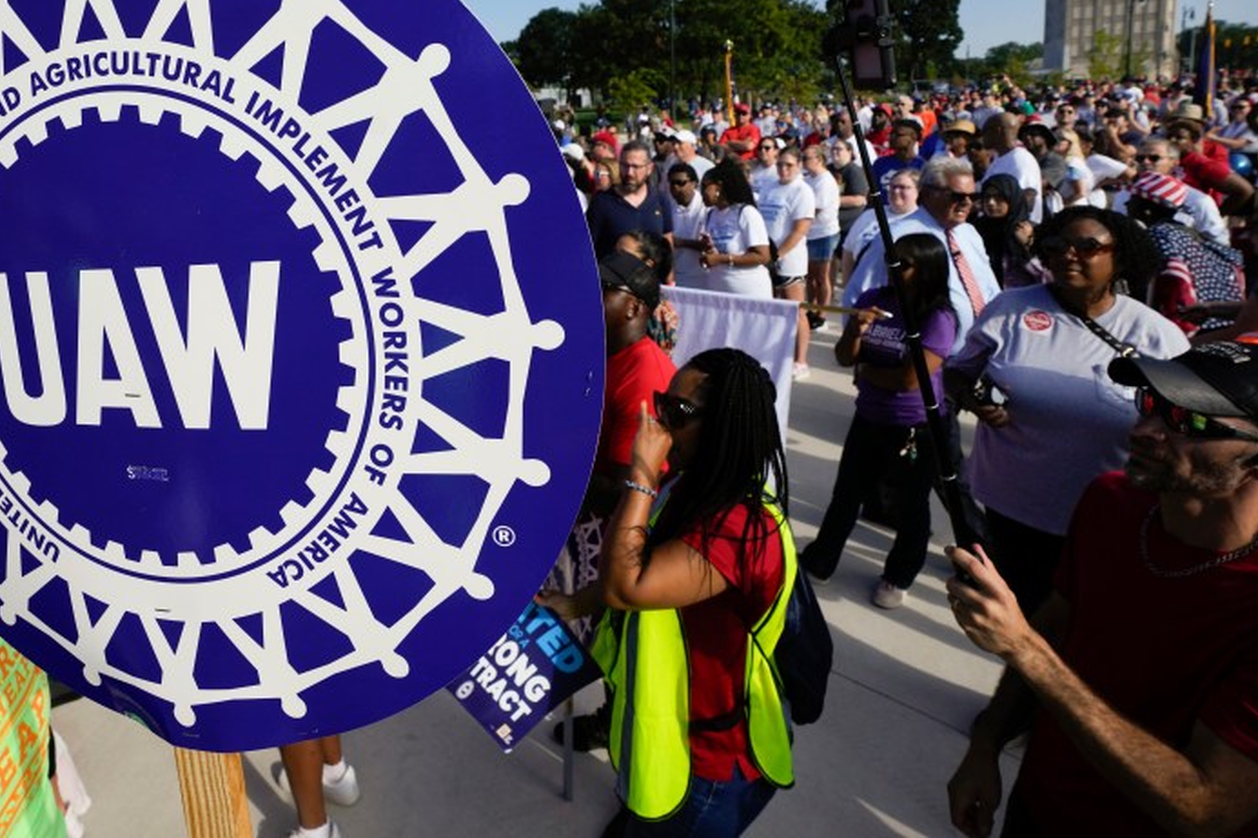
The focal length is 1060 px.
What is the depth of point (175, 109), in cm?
96.0
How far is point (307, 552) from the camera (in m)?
0.991
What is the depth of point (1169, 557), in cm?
167.4
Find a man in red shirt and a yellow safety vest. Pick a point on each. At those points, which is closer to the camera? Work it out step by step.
Man in red shirt: at (616, 430), depth ≈ 271.3 cm
Yellow safety vest: at (665, 699), depth ≈ 197.0 cm
Depths: 197.0 < 271.3
Answer: yellow safety vest
